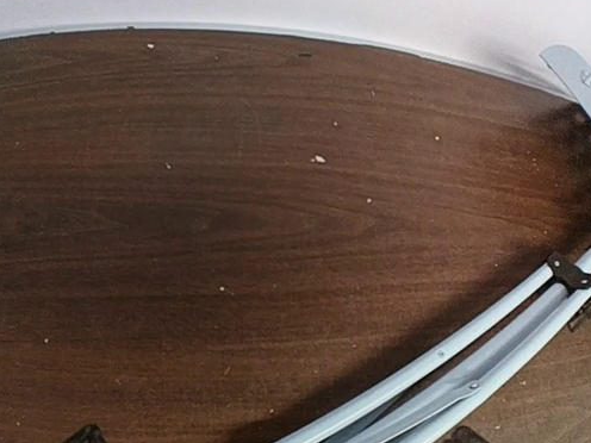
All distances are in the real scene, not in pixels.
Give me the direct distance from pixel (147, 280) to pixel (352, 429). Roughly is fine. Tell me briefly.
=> Best guess: 171 mm.
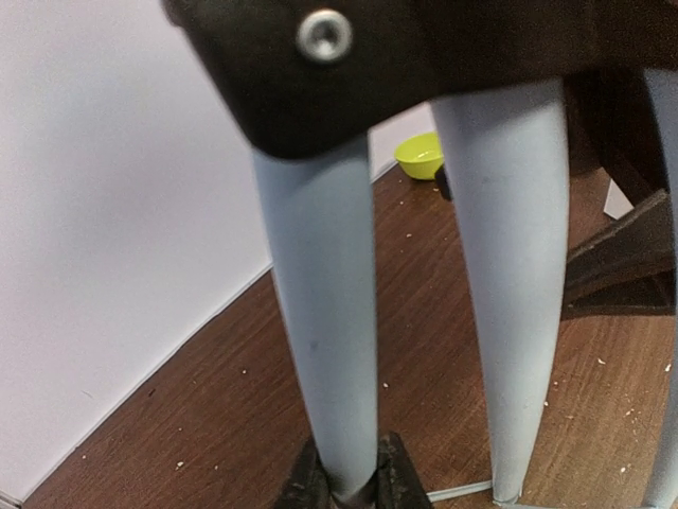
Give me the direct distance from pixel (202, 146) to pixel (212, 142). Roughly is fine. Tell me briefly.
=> Best guess: 15 mm.
